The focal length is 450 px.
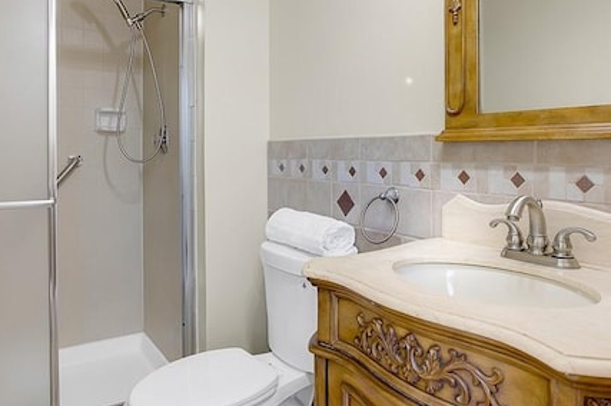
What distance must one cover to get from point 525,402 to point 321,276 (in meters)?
0.45

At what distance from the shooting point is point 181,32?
207 centimetres

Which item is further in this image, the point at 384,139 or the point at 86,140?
the point at 86,140

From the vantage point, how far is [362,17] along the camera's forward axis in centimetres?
154

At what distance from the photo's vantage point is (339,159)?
1683mm

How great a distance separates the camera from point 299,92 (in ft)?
6.19

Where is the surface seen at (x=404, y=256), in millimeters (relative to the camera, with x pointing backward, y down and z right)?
(-1075, 126, 236)

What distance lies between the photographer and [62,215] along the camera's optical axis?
2.61 meters

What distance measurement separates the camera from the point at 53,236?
1.80 m

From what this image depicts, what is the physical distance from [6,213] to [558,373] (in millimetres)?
1852

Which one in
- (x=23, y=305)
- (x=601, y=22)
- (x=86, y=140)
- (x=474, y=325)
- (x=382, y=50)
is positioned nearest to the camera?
(x=474, y=325)

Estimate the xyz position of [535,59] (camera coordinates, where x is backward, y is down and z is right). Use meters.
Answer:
(-1.07, -0.36, 0.57)

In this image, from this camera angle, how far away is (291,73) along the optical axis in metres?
1.93

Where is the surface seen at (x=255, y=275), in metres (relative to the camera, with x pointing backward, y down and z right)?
(-2.13, 0.33, -0.23)

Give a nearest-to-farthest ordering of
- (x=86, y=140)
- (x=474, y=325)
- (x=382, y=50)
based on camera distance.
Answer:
(x=474, y=325) → (x=382, y=50) → (x=86, y=140)

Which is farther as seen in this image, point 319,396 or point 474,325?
point 319,396

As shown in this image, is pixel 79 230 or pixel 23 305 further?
pixel 79 230

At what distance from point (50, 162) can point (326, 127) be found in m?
1.05

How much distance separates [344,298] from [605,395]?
19.3 inches

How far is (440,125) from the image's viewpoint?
130 cm

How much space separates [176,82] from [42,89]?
64 cm

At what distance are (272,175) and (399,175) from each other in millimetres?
808

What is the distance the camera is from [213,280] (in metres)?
2.03
